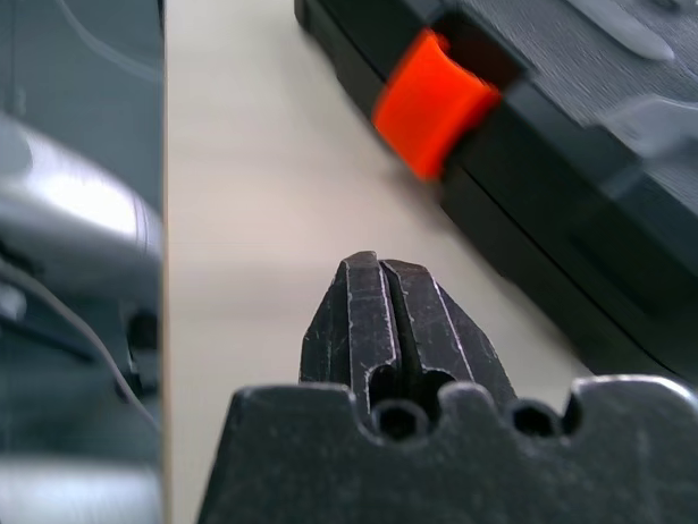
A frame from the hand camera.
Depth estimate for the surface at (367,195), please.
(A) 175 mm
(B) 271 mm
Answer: A
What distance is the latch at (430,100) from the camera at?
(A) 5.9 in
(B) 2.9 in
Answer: A
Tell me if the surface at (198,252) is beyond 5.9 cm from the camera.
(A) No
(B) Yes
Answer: B
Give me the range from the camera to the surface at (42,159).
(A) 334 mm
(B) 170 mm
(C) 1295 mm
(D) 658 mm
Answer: A
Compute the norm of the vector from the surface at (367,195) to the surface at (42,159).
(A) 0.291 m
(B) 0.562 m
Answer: A
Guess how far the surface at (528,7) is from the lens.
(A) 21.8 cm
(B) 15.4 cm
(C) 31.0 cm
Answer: B
